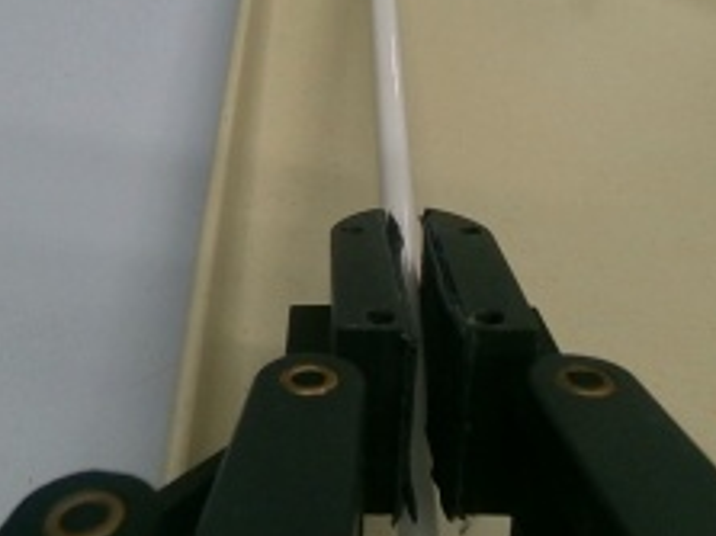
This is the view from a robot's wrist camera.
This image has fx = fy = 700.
Question: How far back from the lens is the white chopstick @ (393,107), in meters?
Answer: 0.140

Question: How far back from the lens is the spot at (589,402), in meters?
Answer: 0.067

Question: How far back from the lens is the spot at (296,46), in meters?
Answer: 0.172

Question: How far back from the lens is the spot at (438,4), in meters?
Answer: 0.198

Question: How far back from the lens is the spot at (634,319), in meters?
Answer: 0.149

